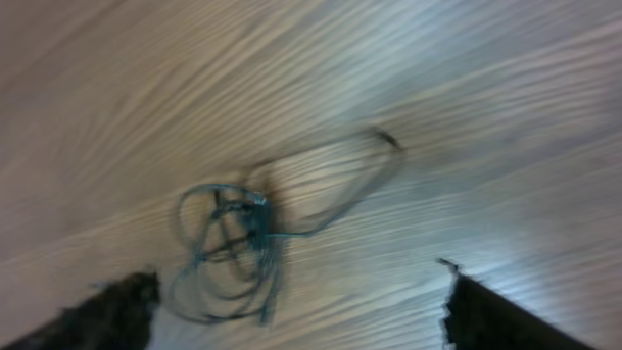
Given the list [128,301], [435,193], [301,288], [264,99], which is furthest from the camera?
[301,288]

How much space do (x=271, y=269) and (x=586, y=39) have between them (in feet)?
1.104

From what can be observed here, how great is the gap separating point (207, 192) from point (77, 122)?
19.1 cm

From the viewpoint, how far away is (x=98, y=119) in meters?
0.381

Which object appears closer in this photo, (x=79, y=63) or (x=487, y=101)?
(x=487, y=101)

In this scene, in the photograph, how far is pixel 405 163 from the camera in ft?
0.963

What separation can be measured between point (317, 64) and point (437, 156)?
0.133 metres

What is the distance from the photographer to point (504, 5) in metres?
0.246

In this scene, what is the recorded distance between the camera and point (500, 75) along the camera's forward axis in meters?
0.257

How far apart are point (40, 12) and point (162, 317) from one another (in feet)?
1.291

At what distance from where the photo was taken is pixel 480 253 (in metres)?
0.293

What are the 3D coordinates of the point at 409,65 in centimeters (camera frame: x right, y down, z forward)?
(8.1, -9.1, 27.4)

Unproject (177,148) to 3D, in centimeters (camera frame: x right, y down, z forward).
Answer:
(-14.6, -2.9, 35.9)

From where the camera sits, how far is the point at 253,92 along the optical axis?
0.319 meters

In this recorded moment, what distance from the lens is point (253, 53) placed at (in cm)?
31.0

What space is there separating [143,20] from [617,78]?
41.5cm

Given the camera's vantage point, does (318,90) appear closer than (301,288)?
Yes

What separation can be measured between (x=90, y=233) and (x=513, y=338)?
1.605 ft

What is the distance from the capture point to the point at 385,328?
337 millimetres

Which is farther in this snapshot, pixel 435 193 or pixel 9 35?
pixel 9 35

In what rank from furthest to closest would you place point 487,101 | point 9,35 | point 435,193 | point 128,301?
point 9,35
point 435,193
point 487,101
point 128,301

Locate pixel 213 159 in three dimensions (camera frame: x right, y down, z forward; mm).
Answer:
(-103, -16, 349)

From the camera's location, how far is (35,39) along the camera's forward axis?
0.382 metres
